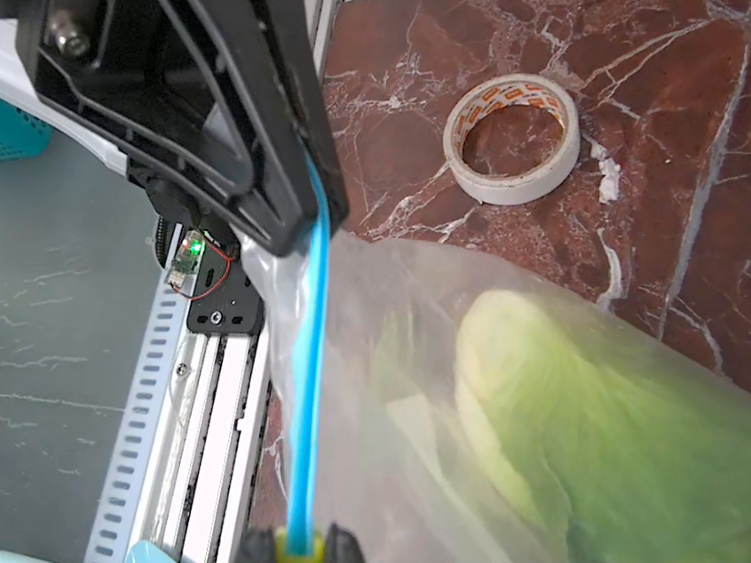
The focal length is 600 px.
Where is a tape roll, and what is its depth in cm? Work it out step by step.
Position in the image: (510, 91)
Edge pixels: (503, 76), (518, 203)
Apparent size = √((518 - 503)² + (203 - 76)²) = 128 px
Actual size ≈ 9.7 cm
Distance = focal length × actual size / apparent size = 600 × 9.7 / 128 = 45.5 cm
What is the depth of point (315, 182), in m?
0.108
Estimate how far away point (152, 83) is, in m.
0.144
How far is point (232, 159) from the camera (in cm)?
12.0
